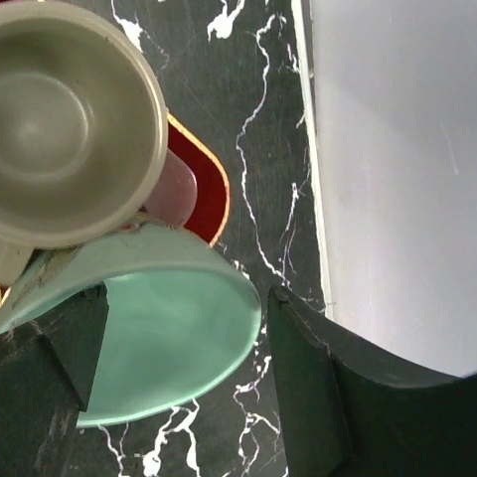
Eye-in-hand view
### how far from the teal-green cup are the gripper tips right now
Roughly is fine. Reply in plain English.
From the end effector fingertips to the teal-green cup it is 3cm.

